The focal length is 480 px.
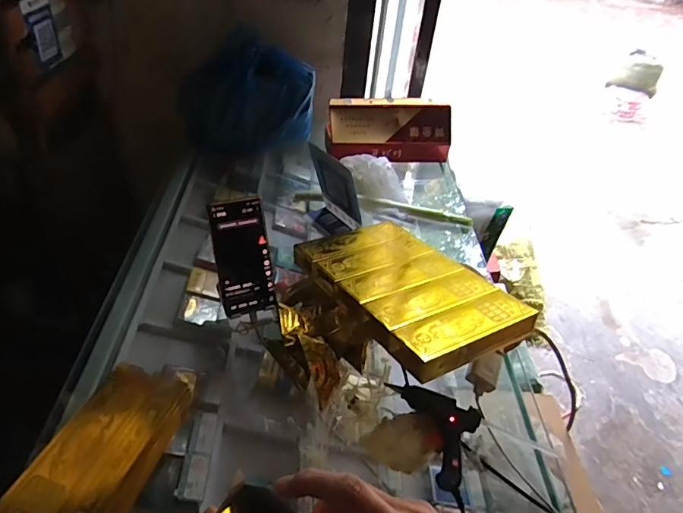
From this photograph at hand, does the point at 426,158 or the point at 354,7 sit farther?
the point at 354,7

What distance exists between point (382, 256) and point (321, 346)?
0.18 m

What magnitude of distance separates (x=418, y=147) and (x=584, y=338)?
1062 millimetres

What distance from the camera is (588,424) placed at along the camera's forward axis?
1491 mm

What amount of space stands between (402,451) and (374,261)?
0.911ft

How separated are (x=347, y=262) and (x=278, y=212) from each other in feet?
1.22

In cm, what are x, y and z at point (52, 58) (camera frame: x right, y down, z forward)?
(-54.3, -37.3, 89.5)

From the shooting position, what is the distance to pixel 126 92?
3.684ft

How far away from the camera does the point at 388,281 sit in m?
0.67

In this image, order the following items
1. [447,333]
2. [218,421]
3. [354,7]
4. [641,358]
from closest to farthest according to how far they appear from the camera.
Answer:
1. [447,333]
2. [218,421]
3. [354,7]
4. [641,358]

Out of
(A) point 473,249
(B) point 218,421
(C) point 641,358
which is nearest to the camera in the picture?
(B) point 218,421

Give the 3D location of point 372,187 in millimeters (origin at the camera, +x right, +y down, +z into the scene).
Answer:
(61, -133, 924)

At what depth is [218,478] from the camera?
58.6cm

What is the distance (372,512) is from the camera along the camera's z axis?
28.5 cm

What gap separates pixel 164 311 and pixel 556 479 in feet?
2.21

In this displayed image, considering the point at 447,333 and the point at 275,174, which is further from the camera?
the point at 275,174

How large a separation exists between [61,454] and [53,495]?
0.04 m

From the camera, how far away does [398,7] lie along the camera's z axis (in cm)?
200.7

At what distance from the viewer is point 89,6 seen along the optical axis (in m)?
0.97

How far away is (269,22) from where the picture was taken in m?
1.09

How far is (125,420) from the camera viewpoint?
536 millimetres

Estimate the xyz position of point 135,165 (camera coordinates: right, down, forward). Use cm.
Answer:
(-52.9, -23.5, 122.1)
